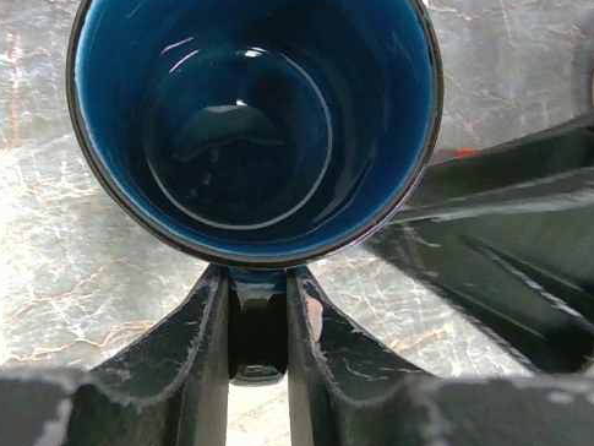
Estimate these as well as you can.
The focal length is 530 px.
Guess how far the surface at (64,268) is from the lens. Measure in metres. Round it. 0.19 metres
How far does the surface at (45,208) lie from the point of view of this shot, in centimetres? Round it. 19 centimetres
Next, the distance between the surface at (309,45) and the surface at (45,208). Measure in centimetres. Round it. 12 centimetres
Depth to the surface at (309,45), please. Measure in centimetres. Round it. 14 centimetres
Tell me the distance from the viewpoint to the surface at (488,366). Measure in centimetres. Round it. 28 centimetres
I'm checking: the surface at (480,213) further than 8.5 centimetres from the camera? Yep
